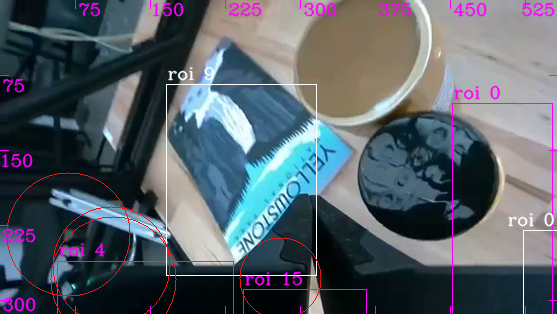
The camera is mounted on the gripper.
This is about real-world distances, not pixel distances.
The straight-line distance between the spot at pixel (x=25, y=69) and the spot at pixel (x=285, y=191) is 351.8 centimeters.
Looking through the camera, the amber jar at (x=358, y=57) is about 11.4 centimeters away.
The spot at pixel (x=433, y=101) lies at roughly 11.1 centimeters from the camera.
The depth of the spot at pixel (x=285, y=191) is 25.4 centimeters.
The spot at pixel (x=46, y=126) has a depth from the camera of 243.0 centimeters.
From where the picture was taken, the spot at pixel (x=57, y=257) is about 126.4 centimeters away.
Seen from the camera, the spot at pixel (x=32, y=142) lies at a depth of 226.1 centimeters.
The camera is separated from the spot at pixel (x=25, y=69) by 263.1 centimeters.
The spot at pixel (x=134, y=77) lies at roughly 47.9 centimeters from the camera.
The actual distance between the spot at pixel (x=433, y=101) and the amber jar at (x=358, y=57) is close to 3.4 centimeters.
